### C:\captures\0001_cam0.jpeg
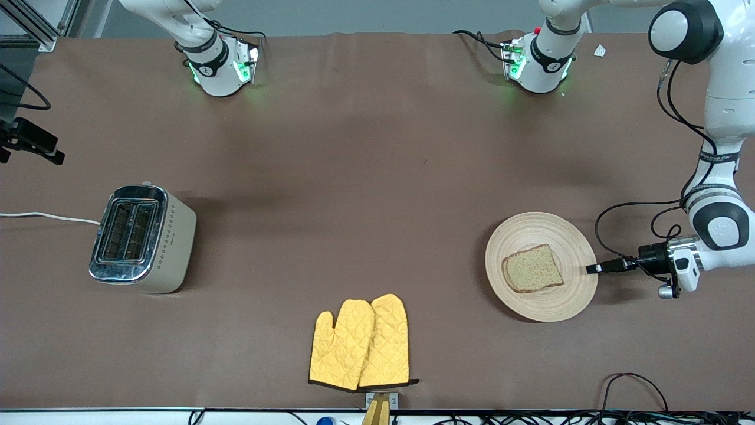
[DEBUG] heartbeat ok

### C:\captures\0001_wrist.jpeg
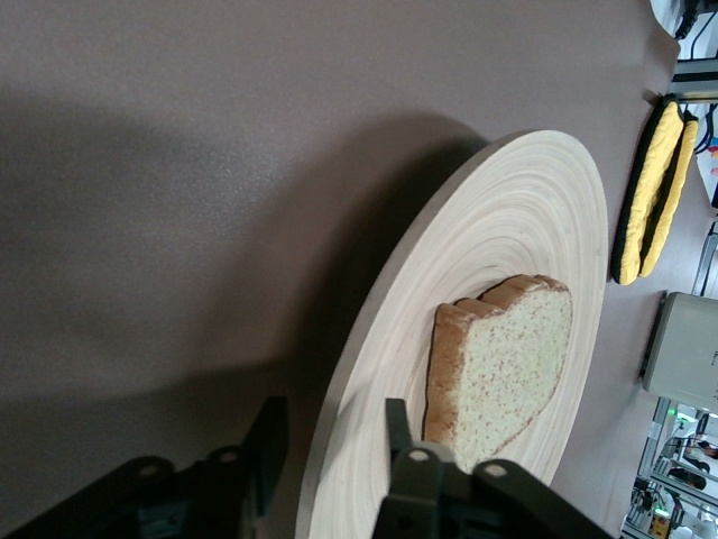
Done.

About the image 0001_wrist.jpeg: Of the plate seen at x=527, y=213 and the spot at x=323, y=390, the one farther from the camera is the plate seen at x=527, y=213.
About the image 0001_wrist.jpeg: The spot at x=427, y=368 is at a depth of 231 mm.
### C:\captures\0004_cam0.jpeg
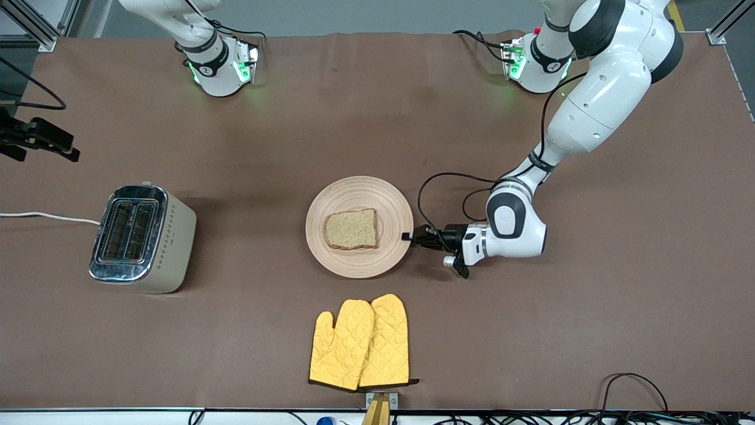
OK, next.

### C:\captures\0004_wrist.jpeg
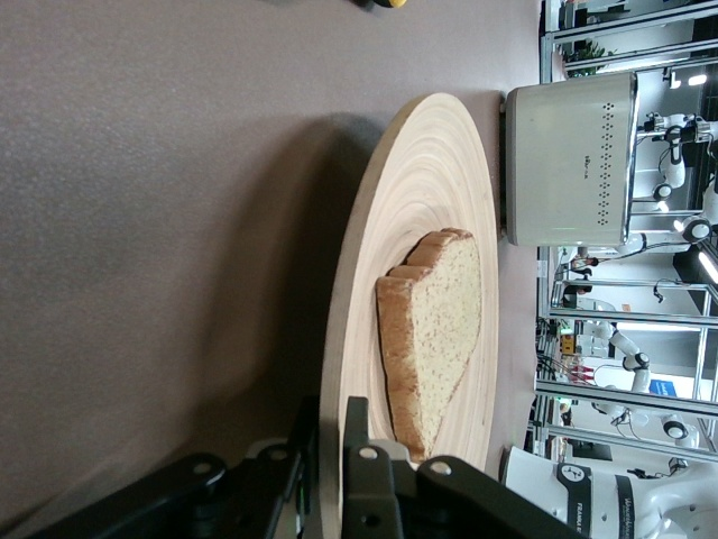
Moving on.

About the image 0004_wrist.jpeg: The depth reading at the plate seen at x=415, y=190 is 242 mm.
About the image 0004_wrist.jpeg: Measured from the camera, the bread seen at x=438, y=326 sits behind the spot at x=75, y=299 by 146 mm.
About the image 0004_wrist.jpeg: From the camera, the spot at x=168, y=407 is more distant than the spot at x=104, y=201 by 20 mm.
